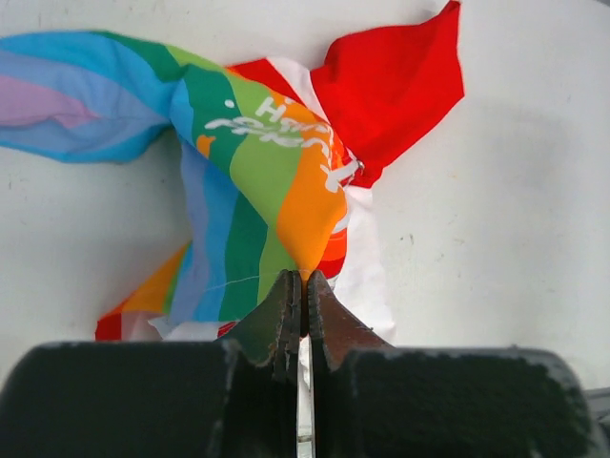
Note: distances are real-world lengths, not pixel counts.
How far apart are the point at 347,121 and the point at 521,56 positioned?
400 millimetres

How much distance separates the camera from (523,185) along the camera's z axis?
59.5 cm

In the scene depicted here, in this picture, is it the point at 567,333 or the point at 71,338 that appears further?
the point at 567,333

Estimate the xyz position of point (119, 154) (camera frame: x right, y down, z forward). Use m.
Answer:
(-0.182, -0.077, 0.363)

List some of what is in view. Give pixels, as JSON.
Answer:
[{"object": "rainbow-striped panel", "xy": [267, 181]}]

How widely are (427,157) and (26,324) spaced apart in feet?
1.661

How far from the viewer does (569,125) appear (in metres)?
0.645

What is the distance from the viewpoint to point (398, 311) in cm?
49.7

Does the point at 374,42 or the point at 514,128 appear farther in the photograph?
the point at 514,128

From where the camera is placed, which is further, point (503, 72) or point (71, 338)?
point (503, 72)

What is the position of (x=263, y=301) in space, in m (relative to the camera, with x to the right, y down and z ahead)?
(-0.012, 0.019, 0.105)

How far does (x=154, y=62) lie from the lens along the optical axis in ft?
1.111

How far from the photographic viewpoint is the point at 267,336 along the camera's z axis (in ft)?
0.270

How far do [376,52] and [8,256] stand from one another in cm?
43.5

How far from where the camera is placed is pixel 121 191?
378 millimetres

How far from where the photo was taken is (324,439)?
2.62 inches

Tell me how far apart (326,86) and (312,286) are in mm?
327

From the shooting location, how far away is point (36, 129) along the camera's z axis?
33.0cm
